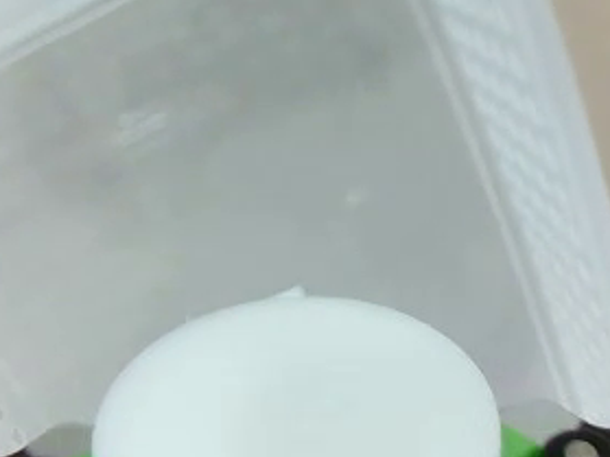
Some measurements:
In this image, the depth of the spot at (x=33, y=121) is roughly 230 millimetres.
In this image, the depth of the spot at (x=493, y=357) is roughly 285 millimetres.
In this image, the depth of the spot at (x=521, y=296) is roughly 273 millimetres.
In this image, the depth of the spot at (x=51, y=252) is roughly 249 millimetres.
